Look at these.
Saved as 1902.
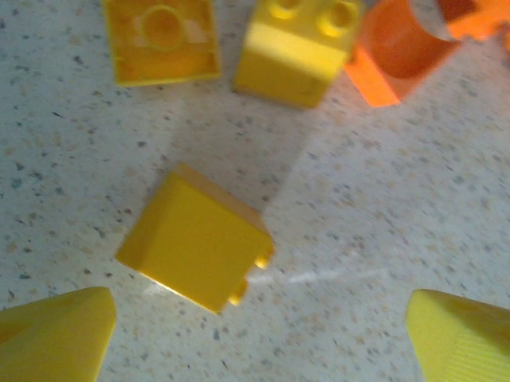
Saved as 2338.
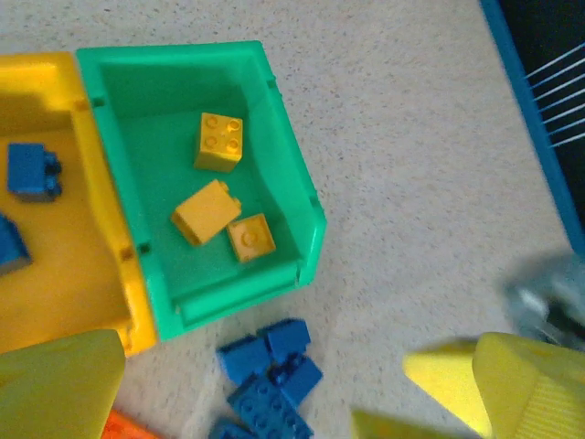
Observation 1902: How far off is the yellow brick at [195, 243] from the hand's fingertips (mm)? 27 mm
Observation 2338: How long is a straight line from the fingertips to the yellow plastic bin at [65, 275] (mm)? 216 mm
